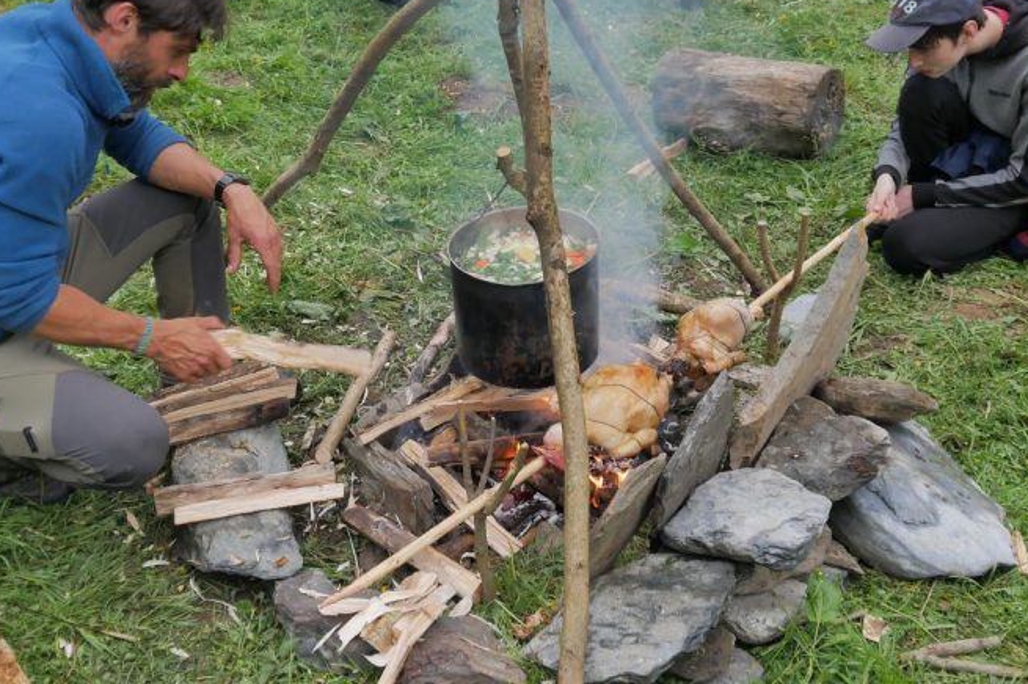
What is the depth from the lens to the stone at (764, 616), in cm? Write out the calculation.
Opposite edges: (723, 620), (806, 598)
Actual size across the view ≈ 28.0 cm
Apparent size = √((806 - 723)² + (620 - 598)²) = 86 px
Focal length ≈ 1000 px
Distance from the camera = focal length · actual size / apparent size = 1000 · 28.0 / 86 = 325.6 cm
